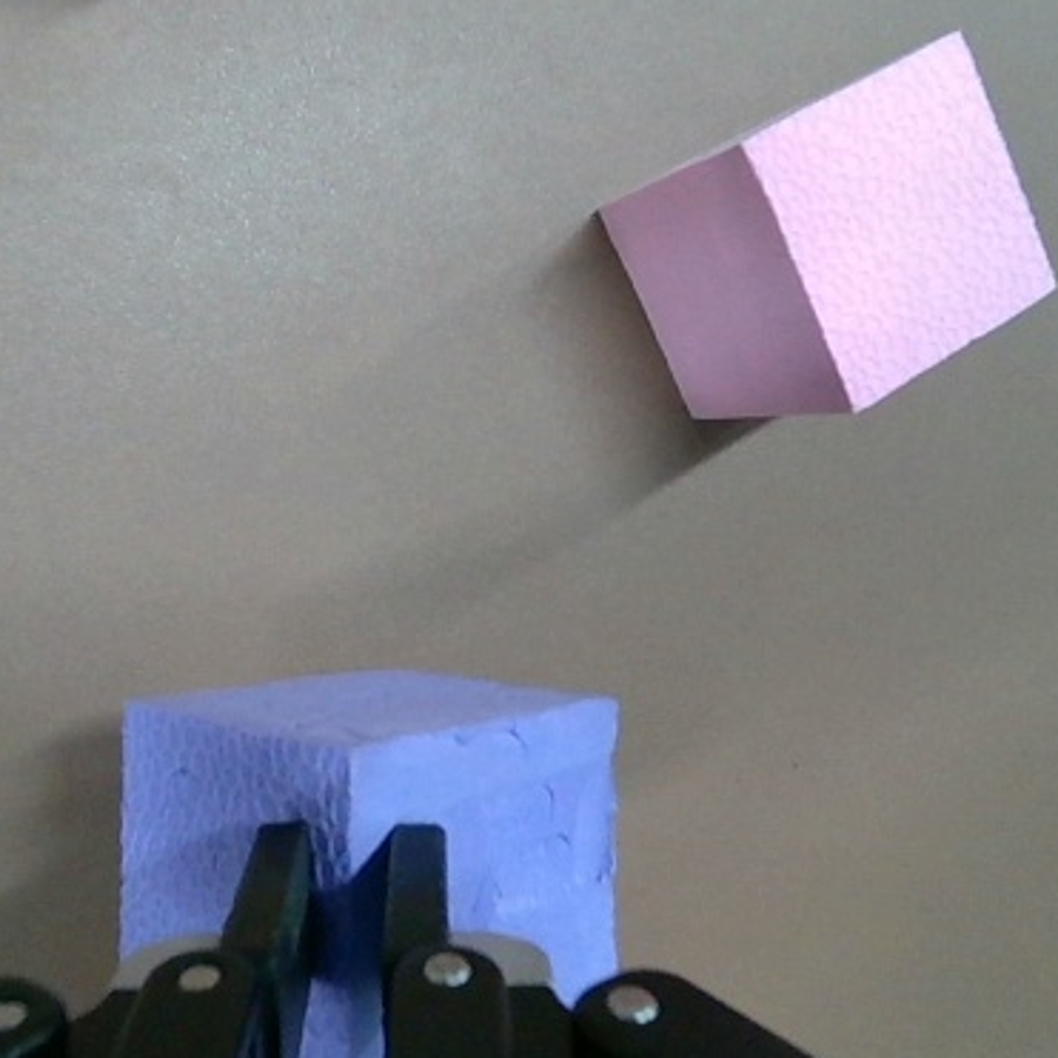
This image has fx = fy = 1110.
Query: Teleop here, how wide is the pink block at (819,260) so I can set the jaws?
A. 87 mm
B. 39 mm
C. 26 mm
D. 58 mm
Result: D.
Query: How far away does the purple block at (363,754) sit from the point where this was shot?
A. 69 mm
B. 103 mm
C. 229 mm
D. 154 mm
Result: D.
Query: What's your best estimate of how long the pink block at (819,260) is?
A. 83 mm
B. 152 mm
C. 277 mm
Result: A.
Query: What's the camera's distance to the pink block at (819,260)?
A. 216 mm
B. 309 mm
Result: A.
